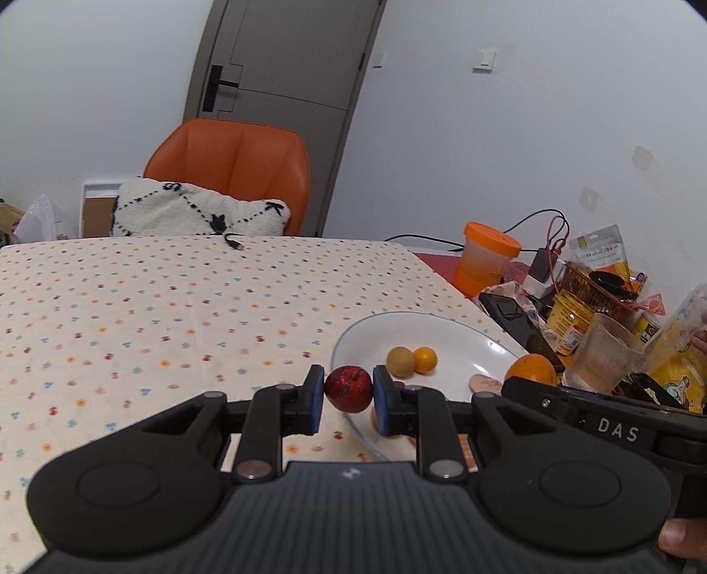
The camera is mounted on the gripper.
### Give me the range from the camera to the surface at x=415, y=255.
63.0 centimetres.

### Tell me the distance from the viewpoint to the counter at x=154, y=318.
27.9 centimetres.

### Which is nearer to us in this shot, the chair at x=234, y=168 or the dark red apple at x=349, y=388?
The dark red apple.

